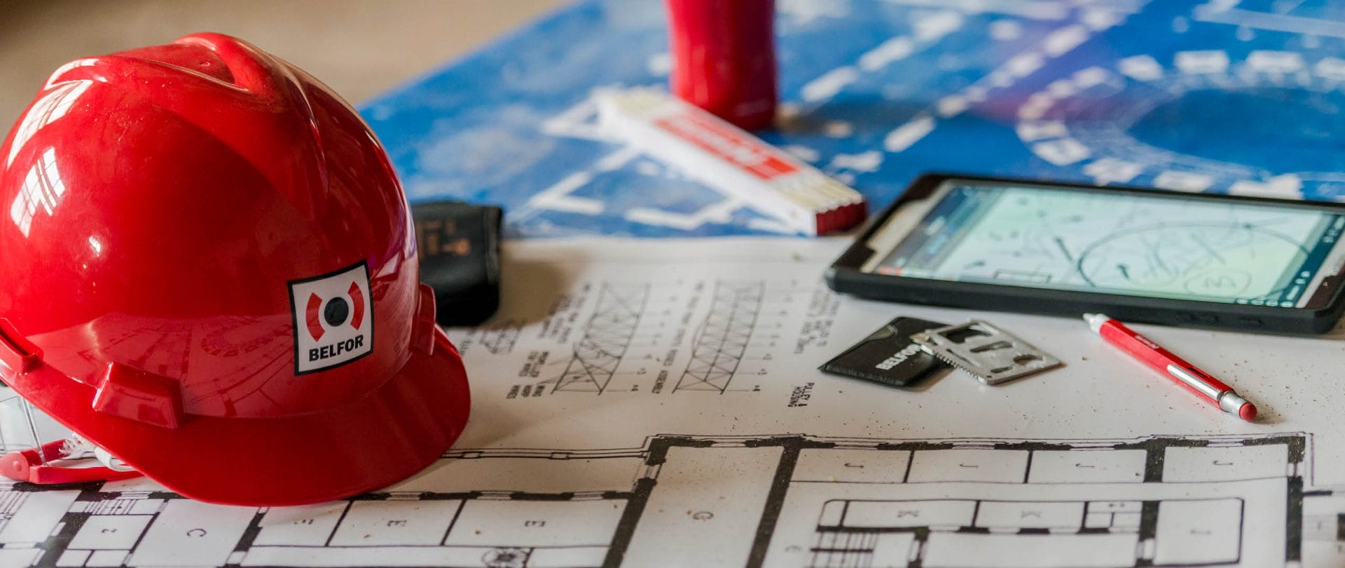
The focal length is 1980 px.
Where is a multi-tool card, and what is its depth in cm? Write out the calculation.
Location: (985, 351)
Endpoints: (911, 335), (1061, 364)
Apparent size = sqrt((1061 - 911)^2 + (364 - 335)^2) = 153 px
Real size: about 7.1 cm
Depth = focal length * real size / apparent size = 1980 * 7.1 / 153 = 91.9 cm
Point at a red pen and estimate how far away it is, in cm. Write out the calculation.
Location: (1170, 365)
Endpoints: (1084, 314), (1255, 416)
Apparent size = sqrt((1255 - 1084)^2 + (416 - 314)^2) = 199 px
Real size: about 8.8 cm
Depth = focal length * real size / apparent size = 1980 * 8.8 / 199 = 87.6 cm
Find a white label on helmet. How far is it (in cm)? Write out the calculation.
Location: (333, 319)
Endpoints: (312, 372), (359, 261)
Apparent size = sqrt((359 - 312)^2 + (372 - 261)^2) = 121 px
Real size: about 5.0 cm
Depth = focal length * real size / apparent size = 1980 * 5.0 / 121 = 81.8 cm
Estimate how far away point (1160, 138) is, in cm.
115.8
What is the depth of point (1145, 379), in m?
0.885
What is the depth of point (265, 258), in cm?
80.4
